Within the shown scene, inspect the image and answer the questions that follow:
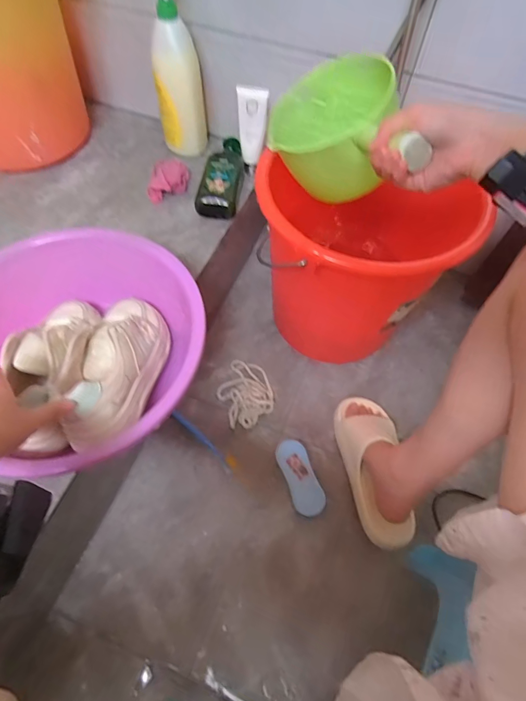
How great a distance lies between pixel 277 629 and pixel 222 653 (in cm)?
8.9

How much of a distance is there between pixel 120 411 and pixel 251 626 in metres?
0.409

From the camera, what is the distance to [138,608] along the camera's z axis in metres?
0.608

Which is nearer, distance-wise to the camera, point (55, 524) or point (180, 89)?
point (55, 524)

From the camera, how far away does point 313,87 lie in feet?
1.799

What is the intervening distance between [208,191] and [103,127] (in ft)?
1.173

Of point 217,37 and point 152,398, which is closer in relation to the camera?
point 152,398

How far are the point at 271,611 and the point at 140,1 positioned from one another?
111.4 cm

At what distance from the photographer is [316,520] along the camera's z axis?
2.197 feet

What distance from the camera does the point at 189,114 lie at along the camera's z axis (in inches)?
30.29

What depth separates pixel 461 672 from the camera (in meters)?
0.378

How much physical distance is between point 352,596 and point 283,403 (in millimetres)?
341

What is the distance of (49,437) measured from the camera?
0.478 metres

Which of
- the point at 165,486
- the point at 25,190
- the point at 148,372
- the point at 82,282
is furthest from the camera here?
the point at 25,190

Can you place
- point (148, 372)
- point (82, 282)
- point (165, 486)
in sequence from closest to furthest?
1. point (148, 372)
2. point (82, 282)
3. point (165, 486)

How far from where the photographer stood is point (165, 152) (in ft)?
2.830

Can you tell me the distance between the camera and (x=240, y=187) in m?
0.839

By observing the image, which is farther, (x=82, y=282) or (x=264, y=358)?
(x=264, y=358)

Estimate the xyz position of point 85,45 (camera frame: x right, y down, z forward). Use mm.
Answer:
(-383, -660, 841)

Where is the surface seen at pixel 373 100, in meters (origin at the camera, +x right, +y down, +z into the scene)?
(0.152, -0.344, 0.535)

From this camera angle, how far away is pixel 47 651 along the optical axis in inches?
22.51

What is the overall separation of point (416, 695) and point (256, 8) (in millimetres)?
934

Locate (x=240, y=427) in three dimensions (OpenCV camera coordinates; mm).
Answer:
(-44, 149, 749)
